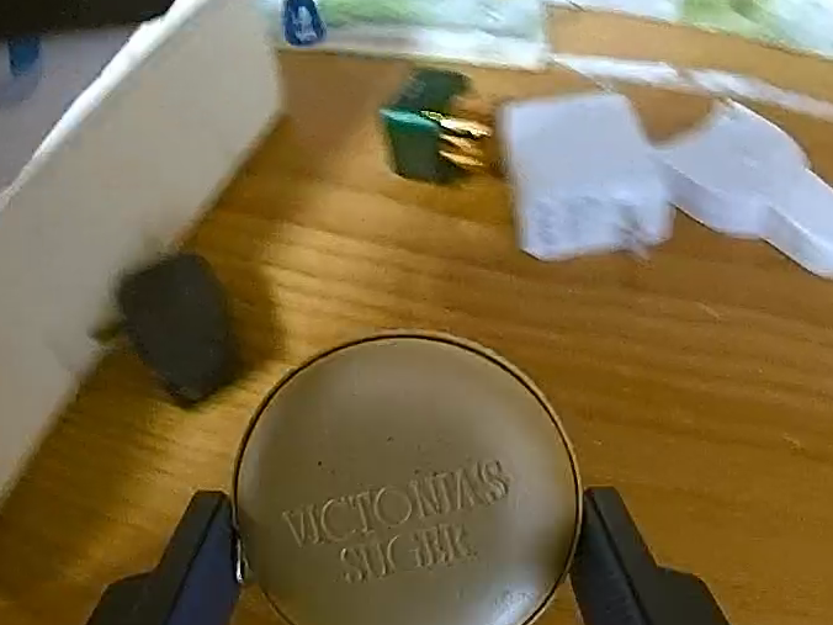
- Does the width of the black charger at column 182, row 328 exceed 10 cm? (yes/no)
- no
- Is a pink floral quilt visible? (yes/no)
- no
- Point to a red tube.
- This image doesn't seem to have a red tube in it.
